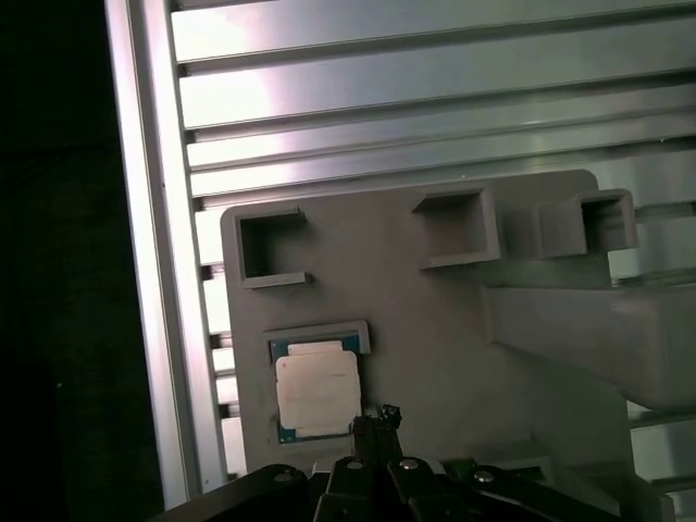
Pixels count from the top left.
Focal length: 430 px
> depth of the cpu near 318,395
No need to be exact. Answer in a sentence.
The camera is 22 centimetres from the cpu near 318,395.
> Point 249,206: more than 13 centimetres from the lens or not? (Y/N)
Y.
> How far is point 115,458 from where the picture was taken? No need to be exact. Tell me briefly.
Roughly 105 centimetres.
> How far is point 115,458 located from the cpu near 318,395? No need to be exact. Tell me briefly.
Around 108 centimetres, point to point.
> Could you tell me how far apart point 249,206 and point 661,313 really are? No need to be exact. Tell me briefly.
17 centimetres or so.
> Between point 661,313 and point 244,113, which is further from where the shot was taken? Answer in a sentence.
I think point 244,113.
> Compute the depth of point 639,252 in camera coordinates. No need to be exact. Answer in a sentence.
That's 25 centimetres.
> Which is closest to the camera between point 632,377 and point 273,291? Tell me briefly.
Looks like point 632,377.
